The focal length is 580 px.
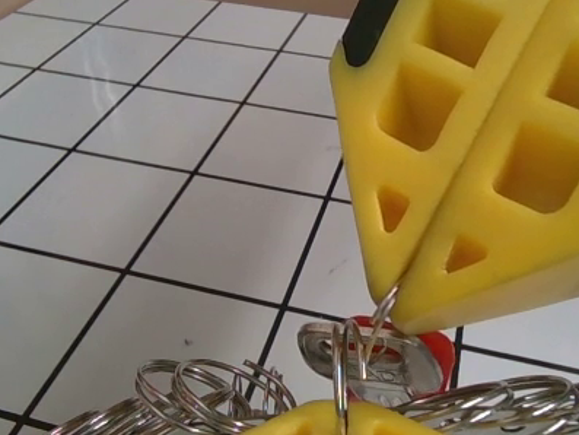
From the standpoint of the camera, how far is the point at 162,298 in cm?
34.1

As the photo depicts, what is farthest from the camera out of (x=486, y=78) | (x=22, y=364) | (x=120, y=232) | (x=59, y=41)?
(x=59, y=41)

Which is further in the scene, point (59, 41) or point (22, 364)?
point (59, 41)

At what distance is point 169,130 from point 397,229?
41.0 cm

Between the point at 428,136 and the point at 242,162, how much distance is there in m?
0.354

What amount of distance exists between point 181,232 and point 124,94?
0.616 ft

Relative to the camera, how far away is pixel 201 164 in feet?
1.432

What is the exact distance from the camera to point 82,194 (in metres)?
0.412

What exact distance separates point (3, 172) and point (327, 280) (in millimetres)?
253

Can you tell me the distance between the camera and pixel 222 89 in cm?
51.5

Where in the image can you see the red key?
(426, 365)

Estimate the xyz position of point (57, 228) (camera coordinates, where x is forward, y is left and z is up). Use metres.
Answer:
(0.387, 0.150, -0.007)

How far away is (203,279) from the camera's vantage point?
1.153 ft

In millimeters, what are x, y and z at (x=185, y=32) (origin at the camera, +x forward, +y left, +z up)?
(600, 105, 189)

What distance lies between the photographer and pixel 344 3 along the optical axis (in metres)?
0.670

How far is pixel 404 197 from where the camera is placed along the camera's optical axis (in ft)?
0.266

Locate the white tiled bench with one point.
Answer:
(91, 161)

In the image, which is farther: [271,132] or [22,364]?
[271,132]

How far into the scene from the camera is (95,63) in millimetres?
553
